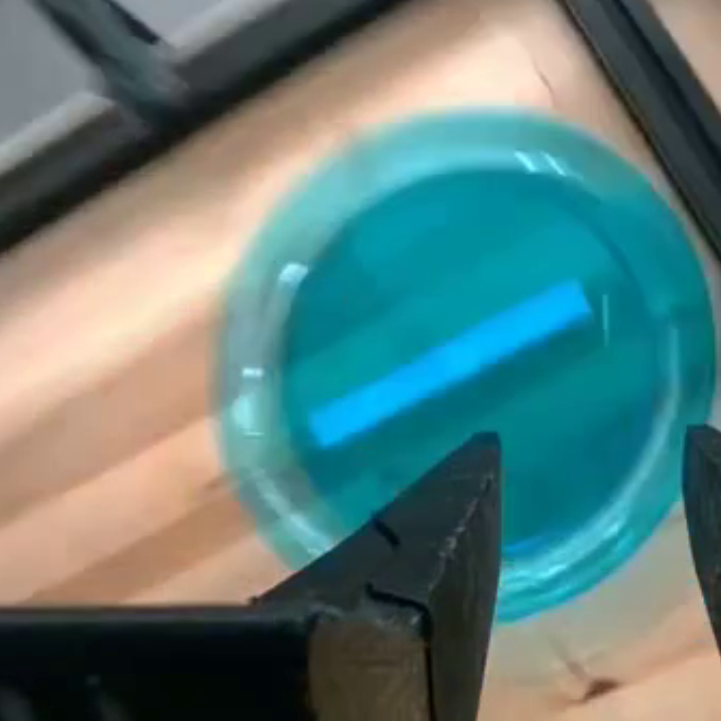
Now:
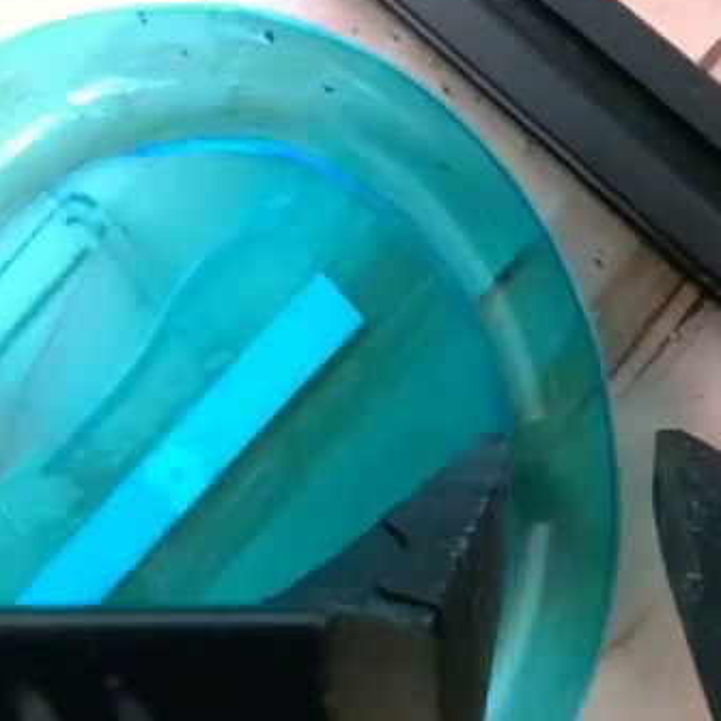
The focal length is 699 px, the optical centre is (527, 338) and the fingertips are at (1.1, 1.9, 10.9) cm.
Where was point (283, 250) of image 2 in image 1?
[556, 258]
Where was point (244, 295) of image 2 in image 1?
[533, 275]
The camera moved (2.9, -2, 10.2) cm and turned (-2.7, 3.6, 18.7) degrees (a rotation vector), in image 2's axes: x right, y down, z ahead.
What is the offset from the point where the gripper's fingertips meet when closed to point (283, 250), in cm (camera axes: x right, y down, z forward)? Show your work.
Same point in image 1: (556, 258)
Lens distortion: small
Corrected for the turn = (556, 258) rotated by (2.7, -3.6, -18.7) degrees = (480, 227)
Shift in x = 480 - 283 = 197 px
Pixels from centre = 480 - 527 = -47 px
Depth = (focal length * move right - pixels from centre * move ahead) / shift = (699 * 2.9 - (-47) * 10.2) / 197 = (2027.1 - (-479.4)) / 197 = 2506.5 / 197 = 12.7 cm
Right of the camera = (x - centre x) * depth / focal length = (283 - 527) * 12.7 / 699 = -4.4 cm
Down from the camera = (y - centre y) * depth / focal length = (250 - 338) * 12.7 / 699 = -1.6 cm
From the fingertips = (right, down, depth) - fingertips = (-4.4, -1.6, 12.7) - (1.1, 1.9, 10.9) = (-5.5, -3.5, 1.8) cm
Between the fingers? no
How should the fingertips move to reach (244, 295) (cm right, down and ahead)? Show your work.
Same point in image 1: (533, 275)
Lens distortion: small
Corrected for the turn = (533, 275) rotated by (2.7, -3.6, -18.7) degrees = (464, 251)
Shift in x = 464 - 244 = 220 px
Pixels from centre = 464 - 527 = -63 px
Depth = (focal length * move right - pixels from centre * move ahead) / shift = (699 * 2.9 - (-63) * 10.2) / 220 = (2027.1 - (-642.6)) / 220 = 2669.7 / 220 = 12.1 cm
Right of the camera = (x - centre x) * depth / focal length = (244 - 527) * 12.1 / 699 = -4.9 cm
Down from the camera = (y - centre y) * depth / focal length = (295 - 338) * 12.1 / 699 = -0.7 cm
From the fingertips = (right, down, depth) - fingertips = (-4.9, -0.7, 12.1) - (1.1, 1.9, 10.9) = (-6.0, -2.6, 1.2) cm
Between the fingers? no
